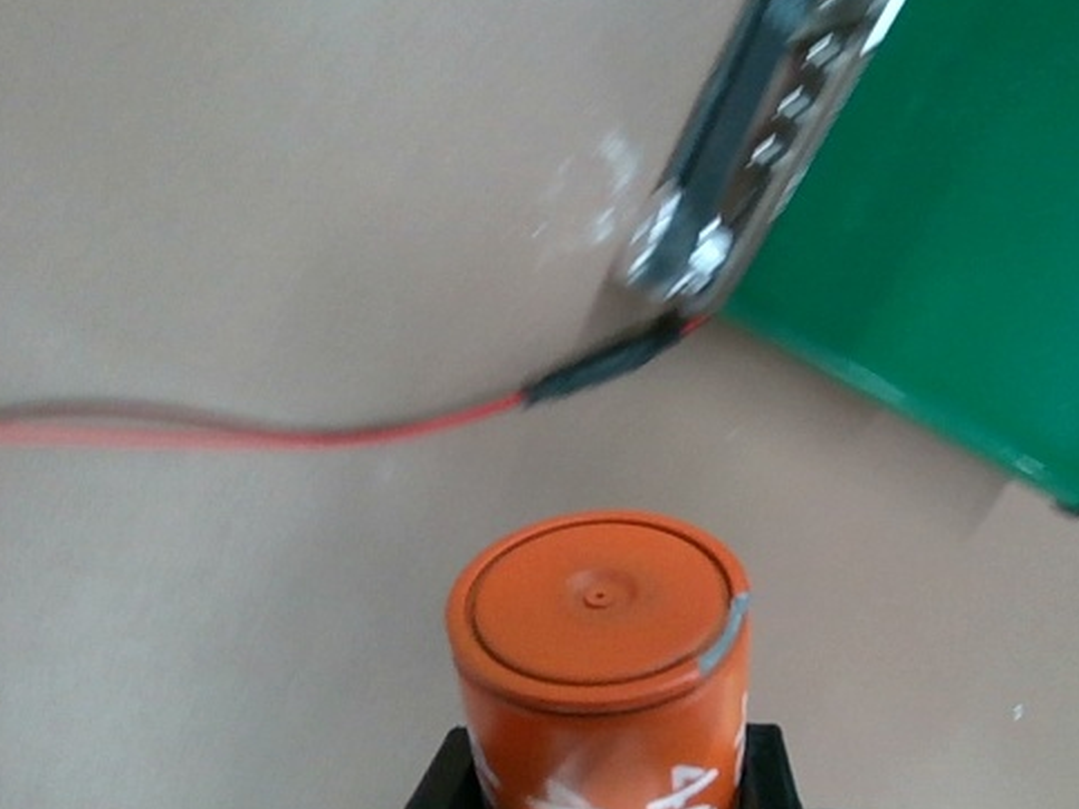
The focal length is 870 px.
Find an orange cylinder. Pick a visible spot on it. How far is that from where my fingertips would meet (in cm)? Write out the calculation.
Where the fingertips would meet: at (616, 773), depth ≈ 16.4 cm
Orange cylinder: at (597, 624), depth ≈ 12.4 cm
Forward = object depth - fingertip depth = 12.4 - 16.4 = -4.0 cm
Right of the fingertips ≈ 0.0 cm
Down from the fingertips ≈ -3.7 cm
Distance = sqrt(forward^2 + right^2 + down^2) = sqrt((-4.0)^2 + 0.0^2 + (-3.7)^2) = 5.4 cm
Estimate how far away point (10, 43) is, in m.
0.238
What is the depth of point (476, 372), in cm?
29.7
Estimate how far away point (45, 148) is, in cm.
24.8
